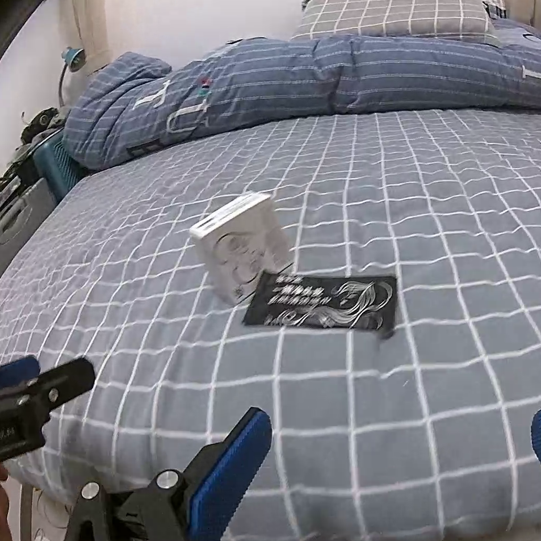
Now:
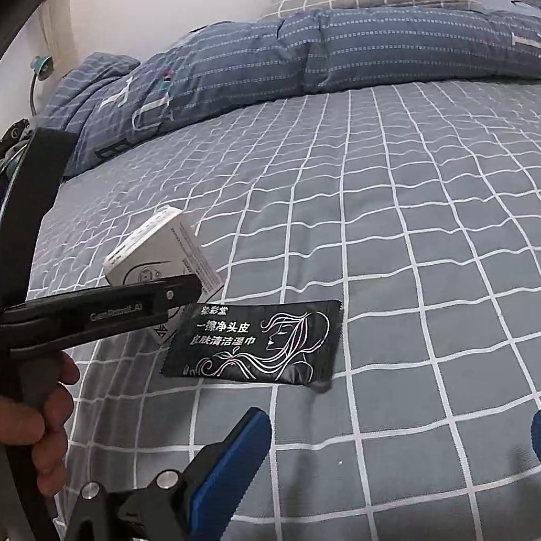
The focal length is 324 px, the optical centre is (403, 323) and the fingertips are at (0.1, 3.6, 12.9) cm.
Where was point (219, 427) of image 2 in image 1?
[303, 362]
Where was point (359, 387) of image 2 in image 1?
[416, 334]
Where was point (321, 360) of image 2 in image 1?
[385, 315]
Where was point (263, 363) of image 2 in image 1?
[339, 315]
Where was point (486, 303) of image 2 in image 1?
[505, 284]
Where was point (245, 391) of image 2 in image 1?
[323, 336]
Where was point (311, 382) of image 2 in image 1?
[379, 329]
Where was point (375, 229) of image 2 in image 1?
[417, 229]
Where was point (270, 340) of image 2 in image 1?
[342, 301]
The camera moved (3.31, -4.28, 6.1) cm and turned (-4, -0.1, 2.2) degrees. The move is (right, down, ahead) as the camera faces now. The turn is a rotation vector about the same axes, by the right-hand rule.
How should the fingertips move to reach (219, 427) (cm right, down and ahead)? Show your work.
In image 1: (303, 362)
Lens distortion: too large to triangulate
Depth ≈ 14.7 cm
Right of the camera ≈ -9.9 cm
Down from the camera ≈ 5.6 cm
From the fingertips = (right, down, depth) - fingertips = (-9.9, 5.6, 14.7) - (0.1, 3.6, 12.9) = (-10.0, 2.0, 1.8) cm
Between the fingers? no
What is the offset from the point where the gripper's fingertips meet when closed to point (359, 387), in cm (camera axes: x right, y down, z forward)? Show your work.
In image 1: (416, 334)
Lens distortion: small
Without the rotation = (416, 334) rotated by (4, 0.1, -2.2) degrees = (417, 311)
Parallax in y = 311 - 387 = -76 px
Pixels from centre = 311 - 323 = -12 px
Depth = (focal length × move down - pixels from centre × move ahead) / parallax = (324 × (-4.28) - (-12) × 6.1) / (-76) = (-1386.72 - (-73.2)) / (-76) = -1313.52 / (-76) = 17.3 cm
Right of the camera = (x - centre x) × depth / focal length = (359 - 403) × 17.3 / 324 = -2.3 cm
Down from the camera = (y - centre y) × depth / focal length = (387 - 323) × 17.3 / 324 = 3.4 cm
From the fingertips = (right, down, depth) - fingertips = (-2.3, 3.4, 17.3) - (0.1, 3.6, 12.9) = (-2.4, -0.2, 4.4) cm
Between the fingers? no
